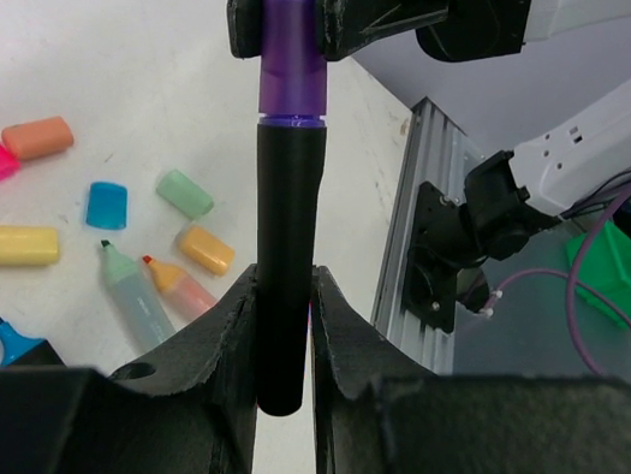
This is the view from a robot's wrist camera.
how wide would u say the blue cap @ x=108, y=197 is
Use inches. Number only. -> 1.0
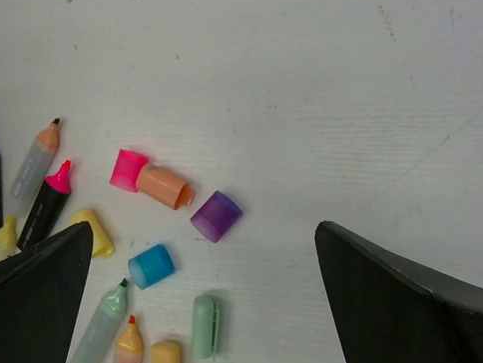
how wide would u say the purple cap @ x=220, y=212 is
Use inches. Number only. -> 1.3
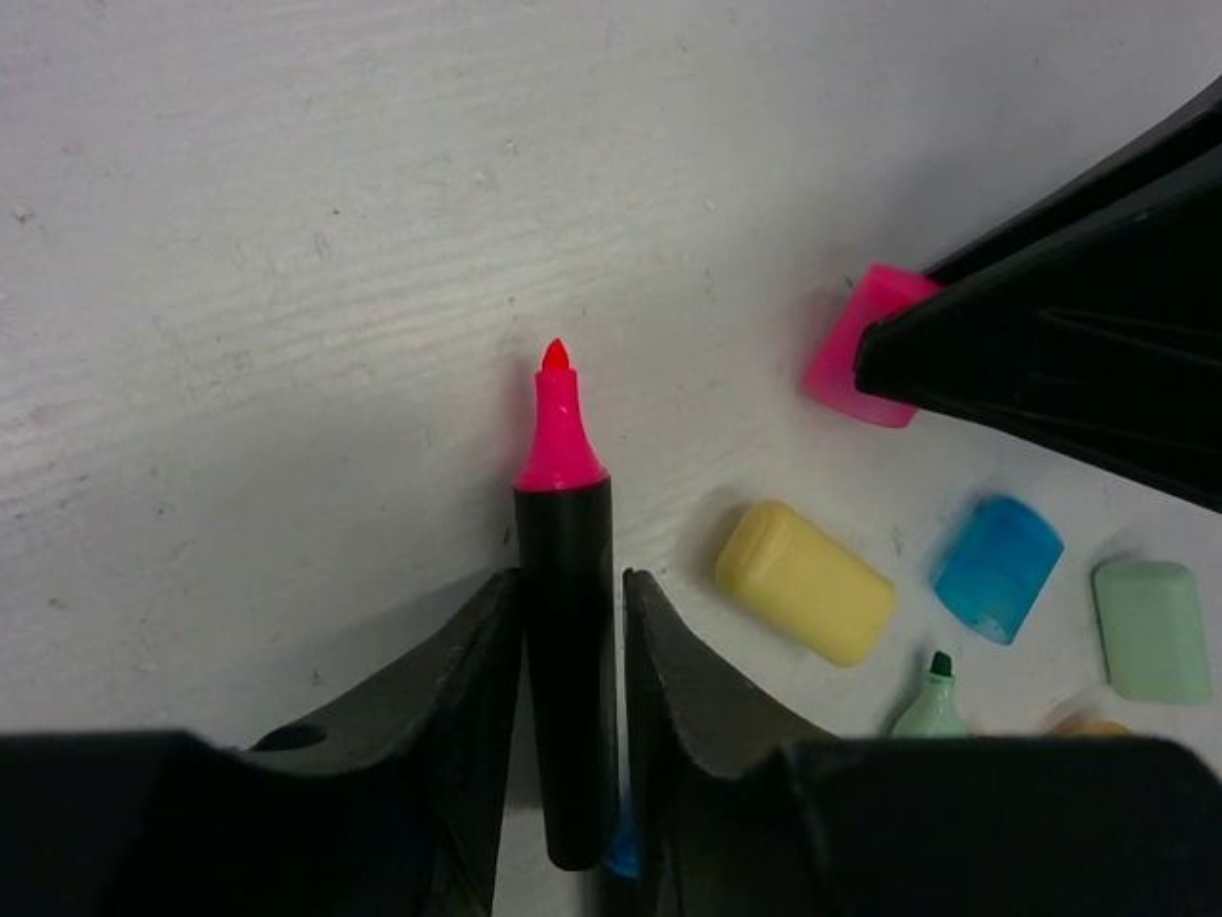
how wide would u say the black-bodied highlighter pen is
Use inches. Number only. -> 0.7
